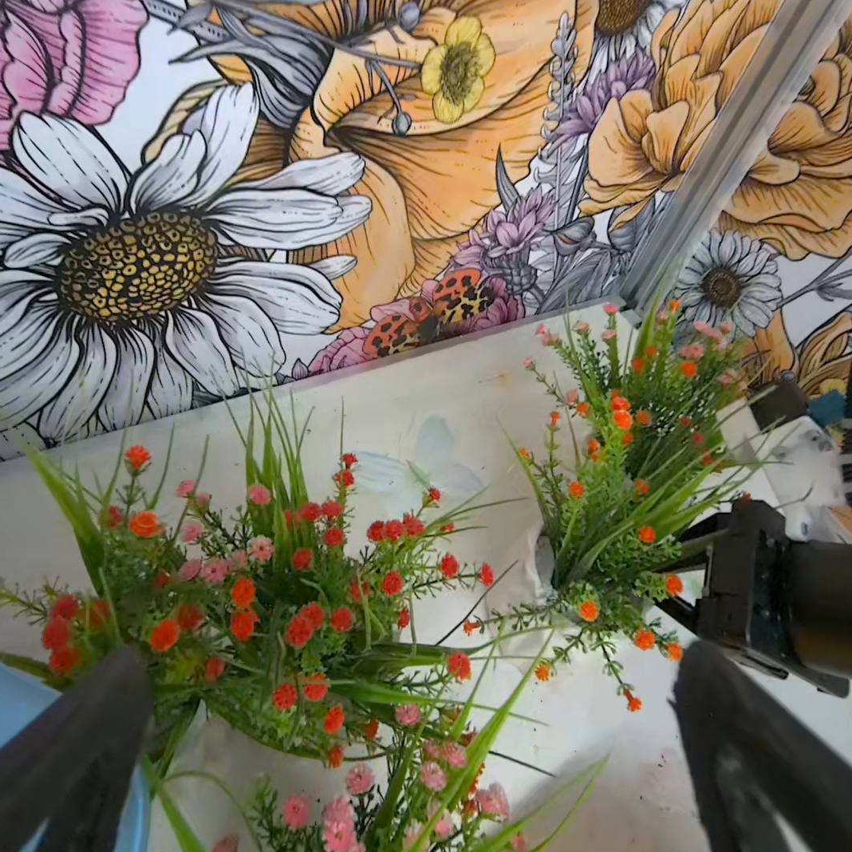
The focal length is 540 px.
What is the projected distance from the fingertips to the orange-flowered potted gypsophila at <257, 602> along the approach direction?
around 8.8 centimeters
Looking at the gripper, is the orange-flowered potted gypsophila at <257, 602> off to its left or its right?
left
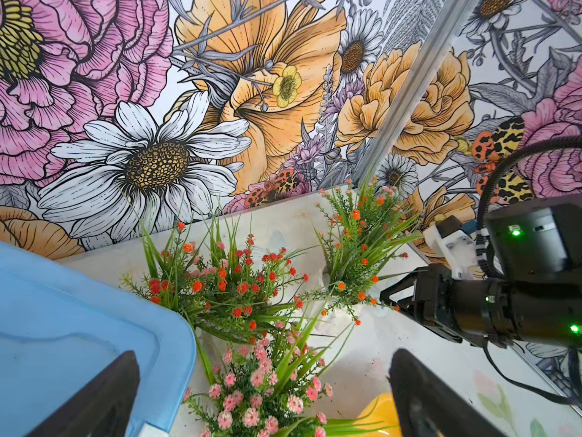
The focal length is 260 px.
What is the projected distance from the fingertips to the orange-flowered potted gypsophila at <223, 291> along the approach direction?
around 15.2 centimeters
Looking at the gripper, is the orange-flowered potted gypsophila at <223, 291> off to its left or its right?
left
